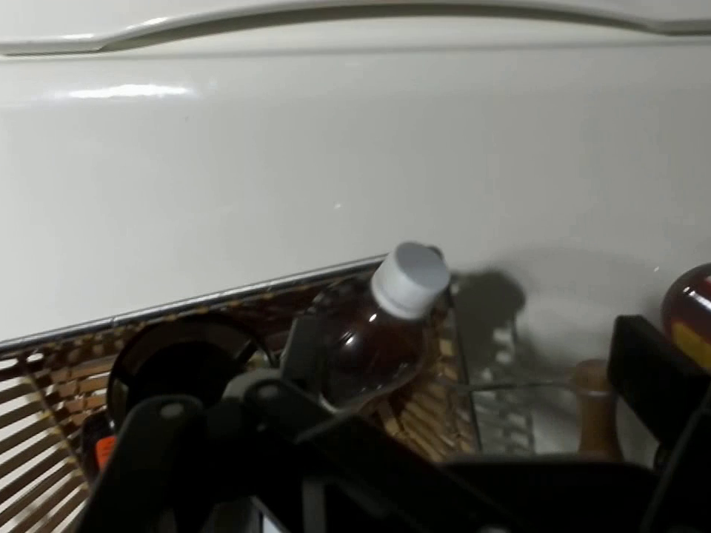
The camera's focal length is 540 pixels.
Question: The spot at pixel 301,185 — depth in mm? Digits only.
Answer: 359

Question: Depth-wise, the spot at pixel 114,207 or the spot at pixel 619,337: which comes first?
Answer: spot at pixel 619,337

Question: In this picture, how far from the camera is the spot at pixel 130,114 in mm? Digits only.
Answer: 347

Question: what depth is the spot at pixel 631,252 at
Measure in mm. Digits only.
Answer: 370

